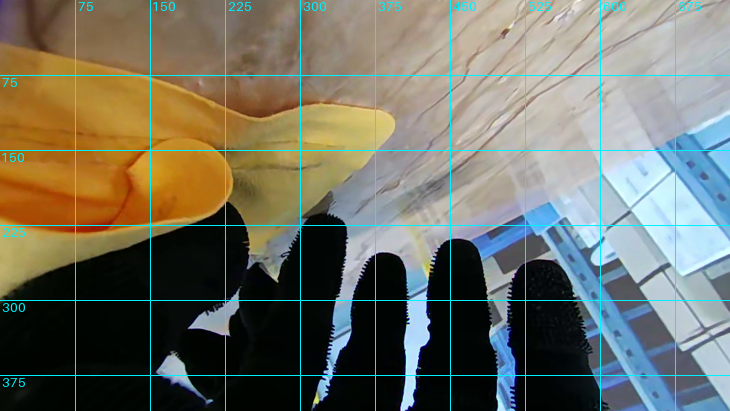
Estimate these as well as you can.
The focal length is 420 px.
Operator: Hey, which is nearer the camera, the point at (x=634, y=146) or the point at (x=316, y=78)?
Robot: It looks like the point at (x=316, y=78) is nearer.
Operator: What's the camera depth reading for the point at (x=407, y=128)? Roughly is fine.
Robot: The camera is 117 millimeters from the point at (x=407, y=128).
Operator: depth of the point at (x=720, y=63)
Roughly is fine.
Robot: Depth: 177 millimeters.
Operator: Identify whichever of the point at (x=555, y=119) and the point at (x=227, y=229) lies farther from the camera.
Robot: Looks like the point at (x=555, y=119).
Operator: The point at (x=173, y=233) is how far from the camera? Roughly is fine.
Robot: Somewhere near 66 millimeters.
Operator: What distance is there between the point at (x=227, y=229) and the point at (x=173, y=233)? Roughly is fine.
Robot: It comes to 10 millimeters.
